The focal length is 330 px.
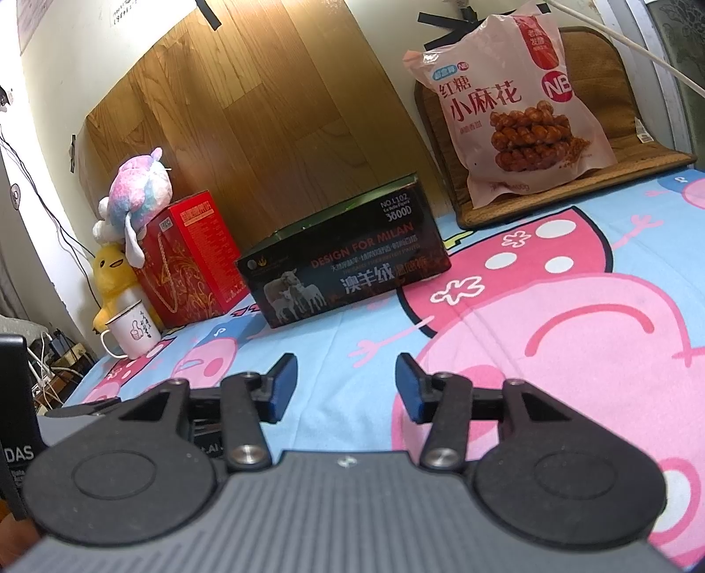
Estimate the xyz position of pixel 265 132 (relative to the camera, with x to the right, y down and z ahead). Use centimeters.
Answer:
(-13.1, -24.9, 48.8)

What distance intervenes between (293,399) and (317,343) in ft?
0.219

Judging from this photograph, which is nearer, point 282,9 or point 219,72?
point 282,9

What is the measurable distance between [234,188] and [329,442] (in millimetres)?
501

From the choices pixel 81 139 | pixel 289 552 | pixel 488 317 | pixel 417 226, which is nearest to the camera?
pixel 289 552

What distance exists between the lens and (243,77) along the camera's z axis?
452mm

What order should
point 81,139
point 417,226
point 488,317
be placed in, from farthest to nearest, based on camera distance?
point 81,139 → point 417,226 → point 488,317

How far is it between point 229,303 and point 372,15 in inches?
20.54

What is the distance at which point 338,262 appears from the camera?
308mm

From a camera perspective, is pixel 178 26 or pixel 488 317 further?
pixel 178 26

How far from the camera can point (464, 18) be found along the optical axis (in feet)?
1.142

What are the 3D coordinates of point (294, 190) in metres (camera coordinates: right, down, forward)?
(-0.085, -0.156, 0.533)

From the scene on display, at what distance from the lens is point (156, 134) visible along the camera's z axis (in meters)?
0.538

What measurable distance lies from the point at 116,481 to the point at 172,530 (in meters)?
0.015

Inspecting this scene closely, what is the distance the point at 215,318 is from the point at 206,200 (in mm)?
202

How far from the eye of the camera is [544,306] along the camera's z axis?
178mm

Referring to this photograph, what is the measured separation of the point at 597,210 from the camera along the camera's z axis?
0.240 meters

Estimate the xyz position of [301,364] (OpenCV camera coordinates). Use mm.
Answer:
(-35, 65, 259)

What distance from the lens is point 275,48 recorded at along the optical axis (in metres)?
0.419

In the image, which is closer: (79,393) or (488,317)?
(488,317)

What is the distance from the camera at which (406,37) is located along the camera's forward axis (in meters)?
0.389

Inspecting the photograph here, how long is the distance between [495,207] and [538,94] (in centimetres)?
15.9

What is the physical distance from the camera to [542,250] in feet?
0.772
